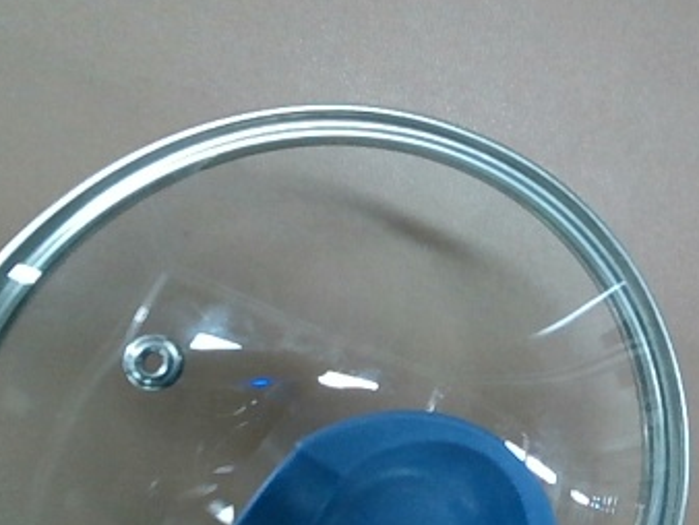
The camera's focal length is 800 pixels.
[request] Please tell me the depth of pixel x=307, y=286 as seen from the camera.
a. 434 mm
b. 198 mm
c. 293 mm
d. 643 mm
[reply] c. 293 mm
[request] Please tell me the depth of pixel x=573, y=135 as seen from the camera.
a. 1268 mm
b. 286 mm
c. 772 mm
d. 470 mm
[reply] b. 286 mm
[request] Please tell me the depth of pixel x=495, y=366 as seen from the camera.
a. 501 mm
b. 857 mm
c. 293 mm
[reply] c. 293 mm
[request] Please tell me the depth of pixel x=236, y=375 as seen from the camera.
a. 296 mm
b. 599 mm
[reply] a. 296 mm
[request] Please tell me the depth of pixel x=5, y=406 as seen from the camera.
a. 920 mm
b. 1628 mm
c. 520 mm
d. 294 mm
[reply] d. 294 mm
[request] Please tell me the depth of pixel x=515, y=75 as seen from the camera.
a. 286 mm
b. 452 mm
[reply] a. 286 mm
